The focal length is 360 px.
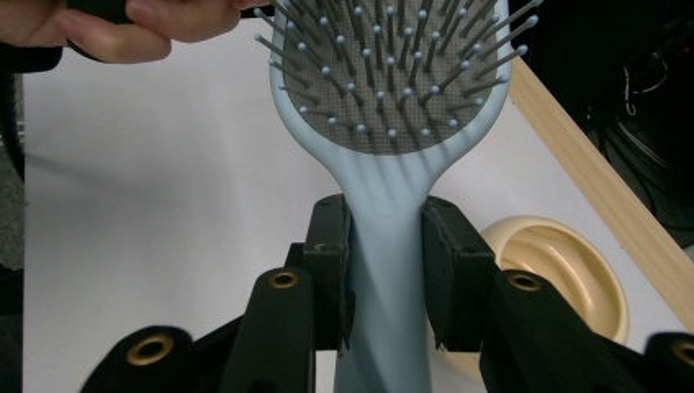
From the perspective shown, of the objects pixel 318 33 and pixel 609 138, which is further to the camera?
pixel 609 138

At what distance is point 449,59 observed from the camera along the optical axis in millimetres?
82

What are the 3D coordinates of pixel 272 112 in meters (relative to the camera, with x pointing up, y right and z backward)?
(0.086, -0.076, -0.364)

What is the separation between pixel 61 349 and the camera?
0.24m

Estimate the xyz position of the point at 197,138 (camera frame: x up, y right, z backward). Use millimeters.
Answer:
(55, -140, -334)

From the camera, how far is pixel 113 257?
270 millimetres

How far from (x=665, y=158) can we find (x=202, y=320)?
5.886 feet

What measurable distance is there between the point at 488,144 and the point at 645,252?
0.666 ft

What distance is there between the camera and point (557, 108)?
47.5 cm

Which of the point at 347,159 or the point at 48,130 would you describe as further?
the point at 48,130

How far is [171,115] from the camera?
1.121 feet

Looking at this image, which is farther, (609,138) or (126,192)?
(609,138)

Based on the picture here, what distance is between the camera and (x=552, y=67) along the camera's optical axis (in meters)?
1.25

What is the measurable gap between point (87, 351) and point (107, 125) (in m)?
0.20

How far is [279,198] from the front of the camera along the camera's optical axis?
0.32 m

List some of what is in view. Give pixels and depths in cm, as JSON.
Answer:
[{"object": "hairbrush", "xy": [390, 123], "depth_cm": 8.3}, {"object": "white table", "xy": [164, 228], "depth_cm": 28.7}, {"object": "cream-coloured round dish", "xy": [565, 277], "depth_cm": 25.4}]

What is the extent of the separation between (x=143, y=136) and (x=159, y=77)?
0.08 m

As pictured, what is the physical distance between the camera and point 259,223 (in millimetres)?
303
